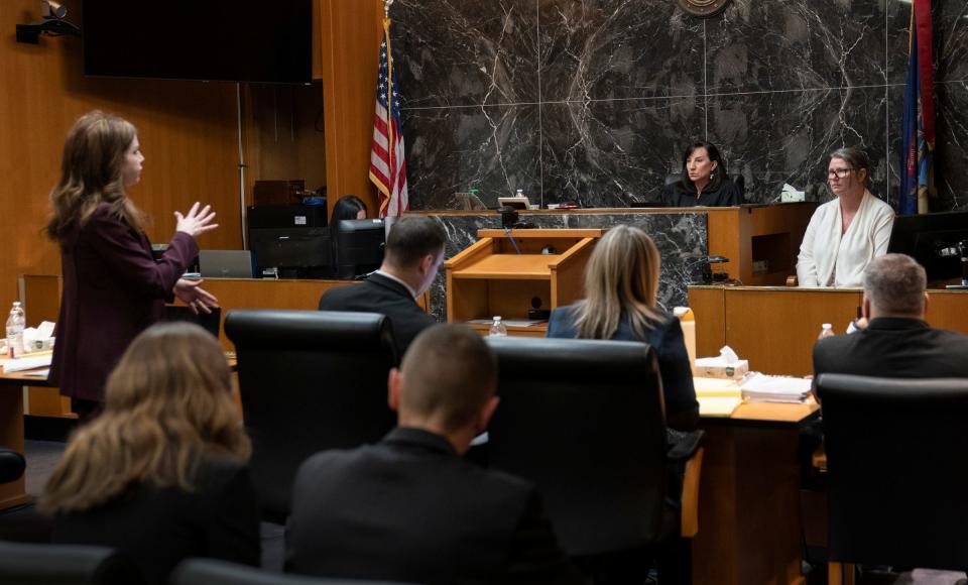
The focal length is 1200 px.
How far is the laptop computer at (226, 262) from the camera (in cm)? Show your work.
Edge pixels: (198, 263), (252, 263)
Actual size ≈ 34.9 cm
Size in the image = 252 − 198 = 54 px
Distance = focal length × actual size / size in the image = 1200 × 34.9 / 54 = 775.6 cm
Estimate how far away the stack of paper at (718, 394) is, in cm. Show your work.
Edge pixels: (696, 397), (742, 397)
Actual size ≈ 14.8 cm
Size in the image = 742 − 696 = 46 px
Distance = focal length × actual size / size in the image = 1200 × 14.8 / 46 = 386.1 cm
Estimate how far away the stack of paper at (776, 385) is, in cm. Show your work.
Edge pixels: (741, 384), (811, 391)
Actual size ≈ 22.9 cm
Size in the image = √((811 − 741)² + (391 − 384)²) = 70 px
Distance = focal length × actual size / size in the image = 1200 × 22.9 / 70 = 392.6 cm
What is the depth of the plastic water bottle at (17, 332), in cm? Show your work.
Edge pixels: (15, 300), (15, 357)
Actual size ≈ 24.4 cm
Size in the image = 357 − 300 = 57 px
Distance = focal length × actual size / size in the image = 1200 × 24.4 / 57 = 513.7 cm
